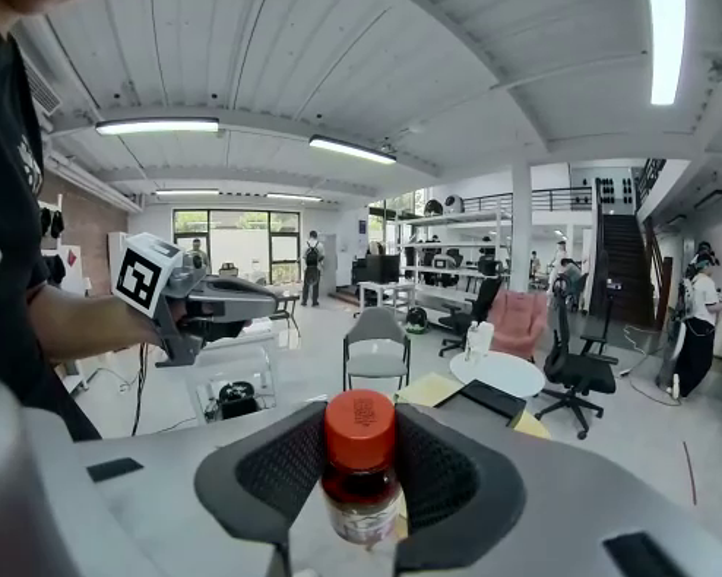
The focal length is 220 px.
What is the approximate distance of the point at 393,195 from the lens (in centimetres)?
487.9

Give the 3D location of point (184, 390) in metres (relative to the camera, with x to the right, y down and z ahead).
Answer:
(-1.831, 1.046, 1.804)

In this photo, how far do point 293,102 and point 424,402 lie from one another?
2.840 metres

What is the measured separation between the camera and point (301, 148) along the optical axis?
304.0 centimetres

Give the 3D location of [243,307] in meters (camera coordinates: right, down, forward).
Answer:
(-0.140, 0.022, 0.245)

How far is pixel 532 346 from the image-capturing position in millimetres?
1971

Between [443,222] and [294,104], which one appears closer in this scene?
[294,104]

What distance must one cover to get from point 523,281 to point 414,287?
1.726 meters

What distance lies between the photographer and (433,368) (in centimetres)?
235.5

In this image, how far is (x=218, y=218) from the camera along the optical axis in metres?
5.165

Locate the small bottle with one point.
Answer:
(361, 487)

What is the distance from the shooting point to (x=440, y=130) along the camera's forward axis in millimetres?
2460

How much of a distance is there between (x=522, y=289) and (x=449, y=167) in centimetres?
242.8

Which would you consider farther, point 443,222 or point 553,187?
point 553,187

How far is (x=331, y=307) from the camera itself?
517.0 centimetres

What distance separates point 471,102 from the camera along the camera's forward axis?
1.794 meters

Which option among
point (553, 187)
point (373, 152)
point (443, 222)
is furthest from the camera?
point (553, 187)

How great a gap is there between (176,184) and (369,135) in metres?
4.138
